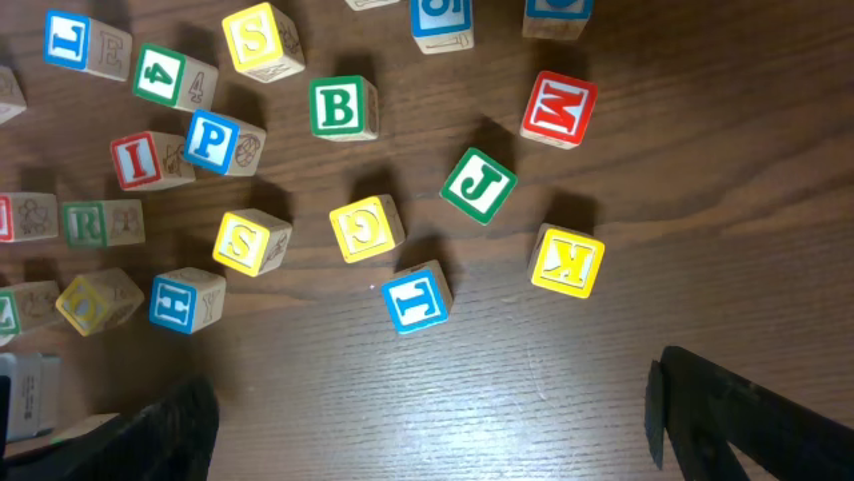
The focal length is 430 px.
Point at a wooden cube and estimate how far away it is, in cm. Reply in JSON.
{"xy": [262, 38], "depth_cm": 23.3}
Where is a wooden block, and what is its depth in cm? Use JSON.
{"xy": [567, 255], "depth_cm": 21.9}
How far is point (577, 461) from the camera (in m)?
0.26
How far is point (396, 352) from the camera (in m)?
0.27
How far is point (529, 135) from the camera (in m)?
0.23
